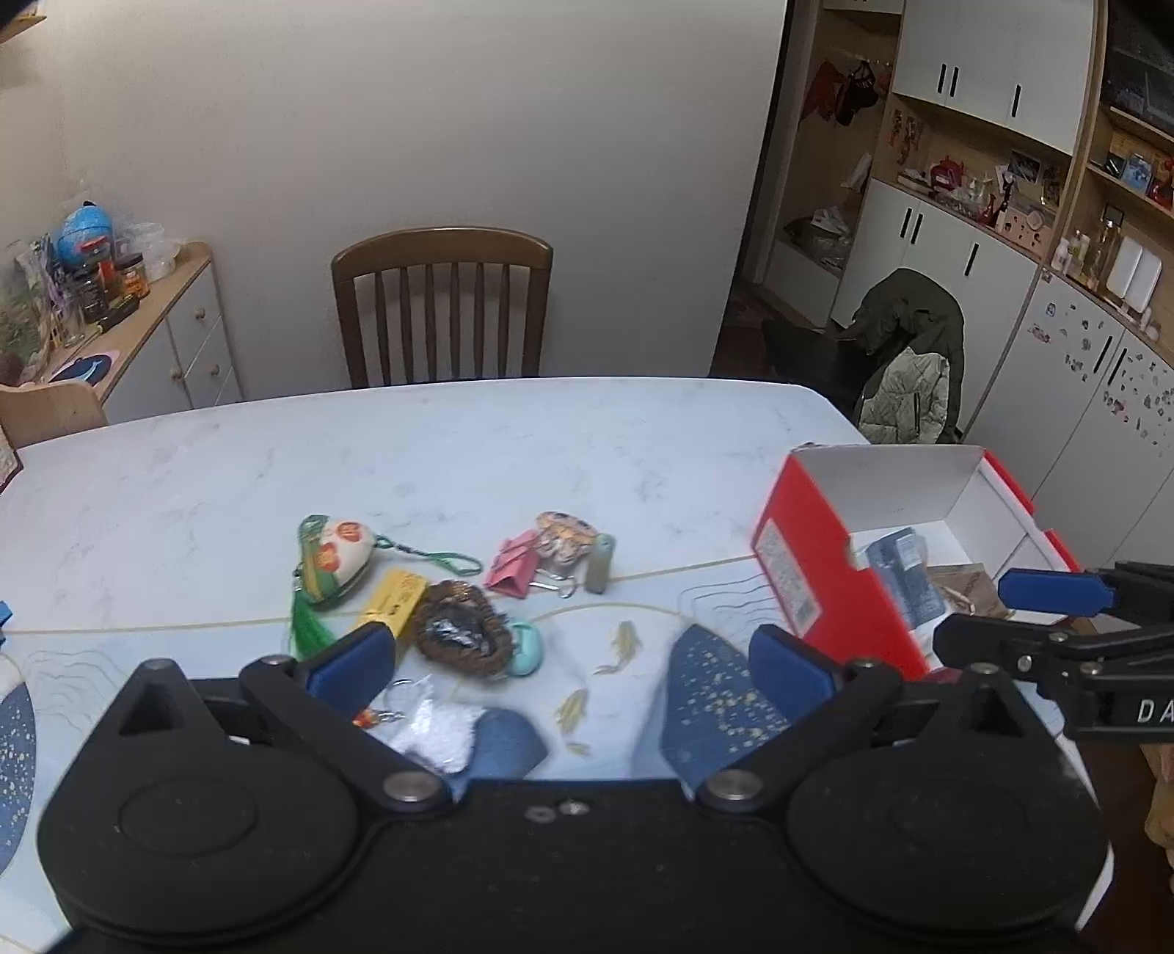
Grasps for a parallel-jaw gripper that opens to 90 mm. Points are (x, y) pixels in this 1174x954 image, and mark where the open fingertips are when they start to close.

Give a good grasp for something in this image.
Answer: [[574, 564], [622, 575]]

